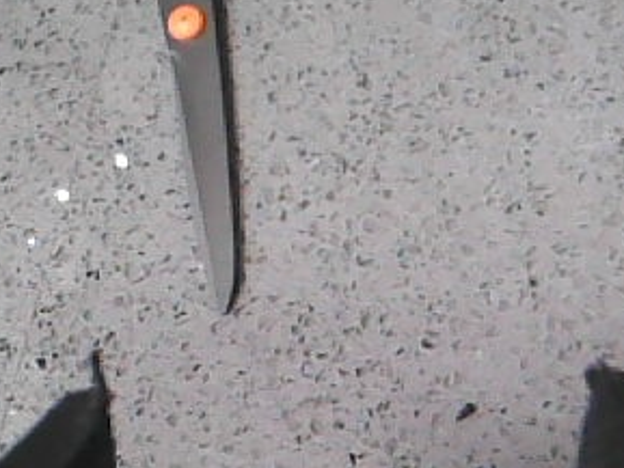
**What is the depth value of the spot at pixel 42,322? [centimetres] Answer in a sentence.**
The spot at pixel 42,322 has a depth from the camera of 27.0 cm.

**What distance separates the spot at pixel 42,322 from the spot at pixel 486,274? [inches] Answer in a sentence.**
The estimated distance from the spot at pixel 486,274 to the spot at pixel 42,322 is 4.4 in.

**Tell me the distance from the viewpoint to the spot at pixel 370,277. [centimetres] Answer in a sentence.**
The z-distance from the camera to the spot at pixel 370,277 is 24.8 cm.

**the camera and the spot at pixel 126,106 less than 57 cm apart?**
yes

